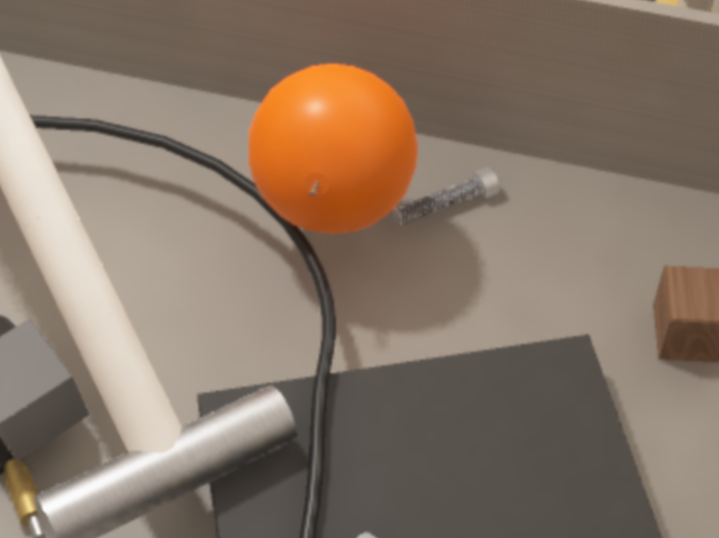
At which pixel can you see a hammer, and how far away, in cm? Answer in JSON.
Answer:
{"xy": [65, 255], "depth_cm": 64.8}

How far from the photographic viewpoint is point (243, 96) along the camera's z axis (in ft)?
2.744

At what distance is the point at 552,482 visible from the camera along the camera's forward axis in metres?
0.661

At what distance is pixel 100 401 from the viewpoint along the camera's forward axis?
71.4 cm

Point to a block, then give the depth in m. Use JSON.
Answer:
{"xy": [24, 389], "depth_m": 0.658}

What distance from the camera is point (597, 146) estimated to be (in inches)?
31.44

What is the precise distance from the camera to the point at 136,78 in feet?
2.777

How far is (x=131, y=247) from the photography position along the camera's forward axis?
77.1 centimetres
